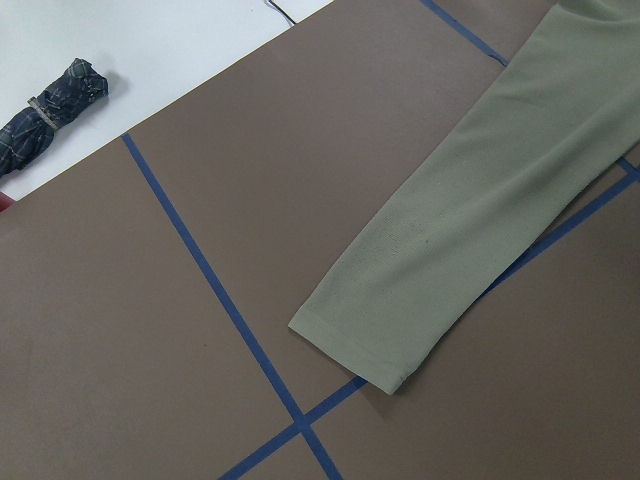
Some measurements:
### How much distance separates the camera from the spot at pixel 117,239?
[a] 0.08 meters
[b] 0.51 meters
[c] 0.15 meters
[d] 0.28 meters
b

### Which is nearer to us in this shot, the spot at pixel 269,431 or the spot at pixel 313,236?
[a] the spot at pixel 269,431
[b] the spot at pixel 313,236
a

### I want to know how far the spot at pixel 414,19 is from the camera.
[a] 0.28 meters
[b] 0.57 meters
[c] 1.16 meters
b

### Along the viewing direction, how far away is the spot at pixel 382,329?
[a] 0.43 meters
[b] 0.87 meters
a

